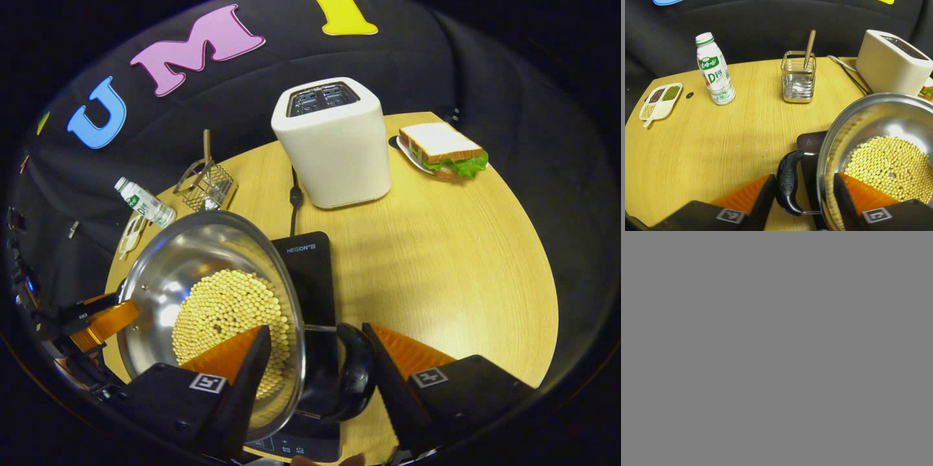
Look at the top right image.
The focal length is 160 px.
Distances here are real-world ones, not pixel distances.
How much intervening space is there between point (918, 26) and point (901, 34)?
14.3cm

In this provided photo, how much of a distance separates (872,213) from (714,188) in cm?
26.3

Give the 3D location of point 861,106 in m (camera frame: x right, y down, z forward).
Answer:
(0.112, -0.013, 0.189)

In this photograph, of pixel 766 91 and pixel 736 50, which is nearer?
pixel 766 91

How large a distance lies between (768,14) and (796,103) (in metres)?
0.407

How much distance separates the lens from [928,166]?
0.559ft

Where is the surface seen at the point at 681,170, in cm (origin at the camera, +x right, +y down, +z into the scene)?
(-21.3, 13.3, 26.3)

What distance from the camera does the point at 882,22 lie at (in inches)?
18.55

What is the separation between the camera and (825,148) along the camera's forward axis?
0.153 meters

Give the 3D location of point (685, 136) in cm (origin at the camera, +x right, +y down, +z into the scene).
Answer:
(-22.9, 6.0, 32.4)

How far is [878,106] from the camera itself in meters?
0.197

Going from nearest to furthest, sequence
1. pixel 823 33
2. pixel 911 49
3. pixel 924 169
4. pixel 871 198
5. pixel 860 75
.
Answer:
1. pixel 871 198
2. pixel 924 169
3. pixel 911 49
4. pixel 860 75
5. pixel 823 33

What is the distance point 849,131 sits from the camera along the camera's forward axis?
7.76 inches

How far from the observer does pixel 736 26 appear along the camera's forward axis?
0.471 meters

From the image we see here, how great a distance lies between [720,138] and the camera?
12.51 inches

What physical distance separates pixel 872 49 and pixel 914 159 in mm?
326

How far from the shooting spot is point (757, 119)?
1.139ft

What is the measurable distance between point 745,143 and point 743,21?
48.1 centimetres

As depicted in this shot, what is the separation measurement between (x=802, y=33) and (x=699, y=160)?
0.601 m

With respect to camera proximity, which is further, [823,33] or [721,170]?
[823,33]

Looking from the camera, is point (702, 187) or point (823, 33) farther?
point (823, 33)

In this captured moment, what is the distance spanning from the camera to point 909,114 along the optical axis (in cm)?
19.8

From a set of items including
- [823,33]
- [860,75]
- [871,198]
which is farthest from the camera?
[823,33]
